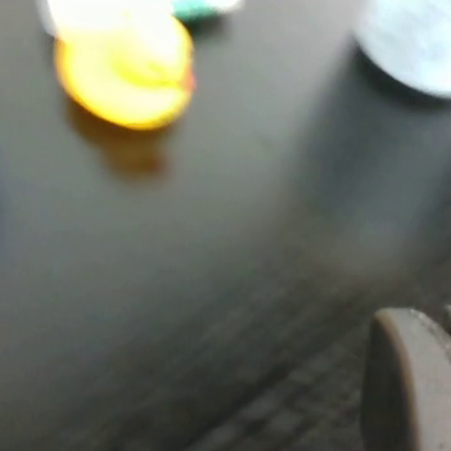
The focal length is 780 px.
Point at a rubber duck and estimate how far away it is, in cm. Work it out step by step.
Position in the image: (127, 72)
Edge pixels: (125, 16), (125, 126)
Span in the image = 126 − 16 = 110 px
True span ≈ 4.1 cm
Depth = focal length × true span ÷ span in the image = 780 × 4.1 ÷ 110 = 29.1 cm
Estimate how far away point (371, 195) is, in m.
0.300
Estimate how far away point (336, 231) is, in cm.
28.7
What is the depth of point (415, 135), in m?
0.323
